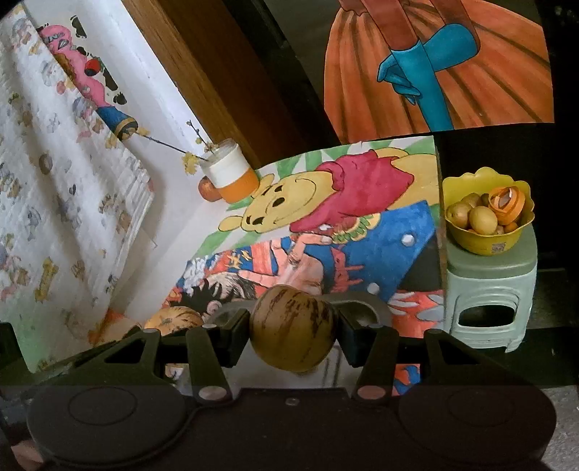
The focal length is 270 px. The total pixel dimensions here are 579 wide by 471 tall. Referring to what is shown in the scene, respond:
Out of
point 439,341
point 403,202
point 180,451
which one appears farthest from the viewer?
point 403,202

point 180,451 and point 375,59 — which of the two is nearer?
point 180,451

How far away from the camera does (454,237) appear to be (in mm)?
504

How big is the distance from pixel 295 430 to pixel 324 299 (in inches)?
7.34

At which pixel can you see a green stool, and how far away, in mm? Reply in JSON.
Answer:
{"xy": [488, 286], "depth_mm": 454}

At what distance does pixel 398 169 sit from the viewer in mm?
338

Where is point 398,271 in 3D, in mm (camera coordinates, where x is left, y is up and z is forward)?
(-88, -18, 211)

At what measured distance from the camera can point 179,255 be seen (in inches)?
18.43

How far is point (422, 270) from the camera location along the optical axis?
7.80 inches

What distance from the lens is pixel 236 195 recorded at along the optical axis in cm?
49.0

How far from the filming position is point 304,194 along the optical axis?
405mm

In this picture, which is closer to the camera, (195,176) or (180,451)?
(180,451)

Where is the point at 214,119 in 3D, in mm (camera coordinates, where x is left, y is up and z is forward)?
(159, 264, 488)

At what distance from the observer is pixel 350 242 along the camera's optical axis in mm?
250

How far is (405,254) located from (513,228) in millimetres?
368

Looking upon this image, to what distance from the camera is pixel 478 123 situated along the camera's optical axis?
1.526ft

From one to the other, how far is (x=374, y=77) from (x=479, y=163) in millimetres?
335

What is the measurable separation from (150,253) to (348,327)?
1.602 ft
